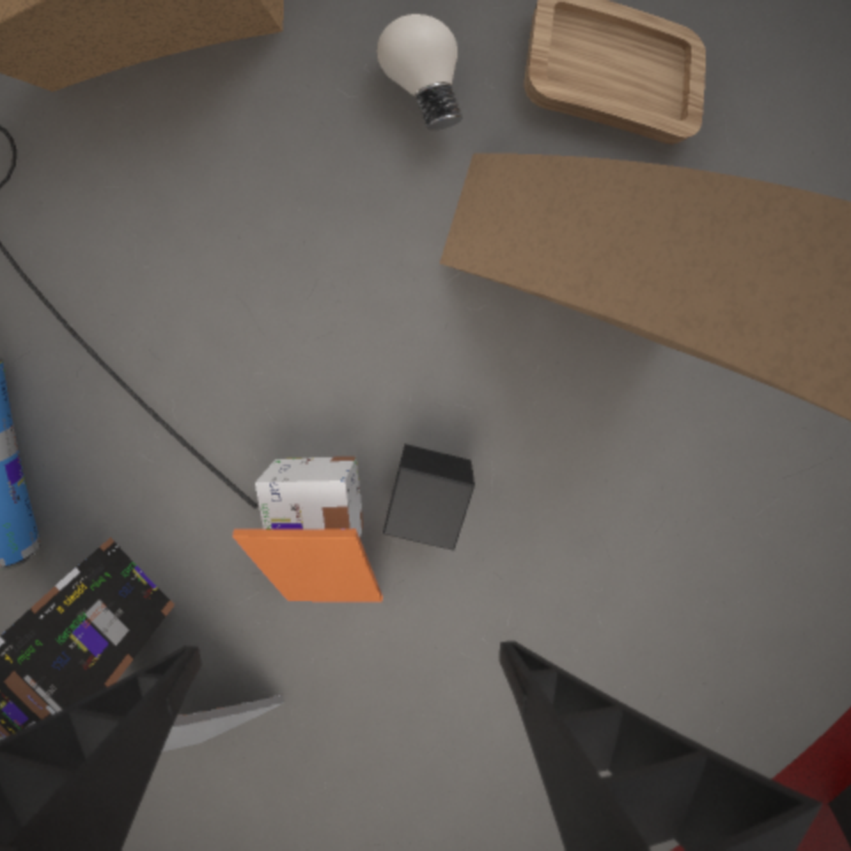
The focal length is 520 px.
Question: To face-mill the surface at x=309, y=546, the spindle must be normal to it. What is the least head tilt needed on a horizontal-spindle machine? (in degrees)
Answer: roughly 55 degrees

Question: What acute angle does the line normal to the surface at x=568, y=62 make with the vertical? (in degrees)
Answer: roughly 0 degrees

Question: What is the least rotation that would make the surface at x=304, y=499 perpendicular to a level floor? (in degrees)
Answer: roughly 90 degrees

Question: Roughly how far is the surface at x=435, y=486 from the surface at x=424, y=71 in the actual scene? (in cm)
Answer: roughly 17.9 centimetres

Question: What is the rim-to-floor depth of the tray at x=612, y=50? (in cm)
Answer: roughly 0.8 centimetres

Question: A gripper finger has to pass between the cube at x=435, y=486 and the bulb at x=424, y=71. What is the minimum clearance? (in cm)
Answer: roughly 14.8 centimetres

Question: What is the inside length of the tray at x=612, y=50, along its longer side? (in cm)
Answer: roughly 6.9 centimetres

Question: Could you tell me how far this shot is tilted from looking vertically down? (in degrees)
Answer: roughly 16 degrees

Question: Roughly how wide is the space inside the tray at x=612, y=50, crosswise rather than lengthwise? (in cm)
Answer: roughly 4.6 centimetres

